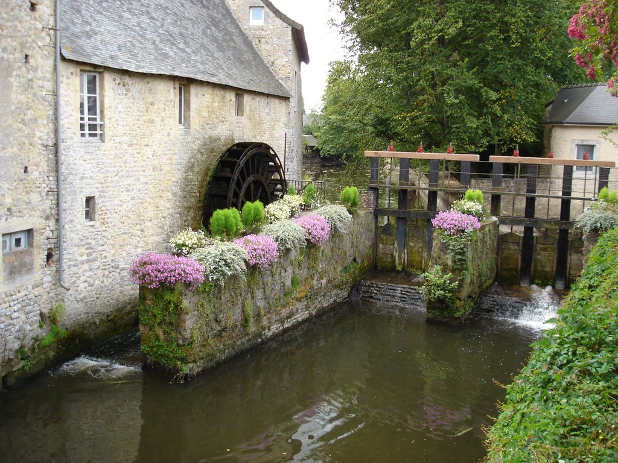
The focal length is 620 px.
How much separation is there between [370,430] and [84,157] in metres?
6.47

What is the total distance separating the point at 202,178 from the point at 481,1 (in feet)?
33.4

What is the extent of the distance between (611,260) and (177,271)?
19.5 ft

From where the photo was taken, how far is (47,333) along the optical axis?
32.2 ft

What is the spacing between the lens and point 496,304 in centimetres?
1404

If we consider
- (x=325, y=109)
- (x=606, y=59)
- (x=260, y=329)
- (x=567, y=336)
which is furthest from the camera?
(x=325, y=109)

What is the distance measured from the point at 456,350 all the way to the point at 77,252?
7.04 metres

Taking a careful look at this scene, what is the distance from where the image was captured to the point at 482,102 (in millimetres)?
18531

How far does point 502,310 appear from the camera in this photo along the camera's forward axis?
13906 millimetres

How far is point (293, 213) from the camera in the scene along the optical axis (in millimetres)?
14734

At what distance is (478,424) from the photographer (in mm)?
8656

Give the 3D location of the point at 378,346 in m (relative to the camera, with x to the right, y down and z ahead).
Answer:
(1.33, 2.20, 11.82)

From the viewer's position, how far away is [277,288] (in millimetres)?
11875

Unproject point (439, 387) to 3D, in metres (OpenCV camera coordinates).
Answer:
(2.09, 2.50, 9.92)

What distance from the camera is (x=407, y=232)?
16.4 metres

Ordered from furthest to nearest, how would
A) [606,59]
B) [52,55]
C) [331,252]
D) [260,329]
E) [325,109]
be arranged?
[325,109]
[331,252]
[260,329]
[52,55]
[606,59]

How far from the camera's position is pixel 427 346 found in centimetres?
1182

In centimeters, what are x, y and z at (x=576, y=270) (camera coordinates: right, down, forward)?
(641, 95, 1485)

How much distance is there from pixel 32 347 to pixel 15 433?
1838 millimetres

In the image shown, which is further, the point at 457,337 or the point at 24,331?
the point at 457,337

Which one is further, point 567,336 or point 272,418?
point 272,418

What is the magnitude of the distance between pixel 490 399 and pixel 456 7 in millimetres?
12374

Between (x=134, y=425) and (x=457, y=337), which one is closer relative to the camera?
(x=134, y=425)
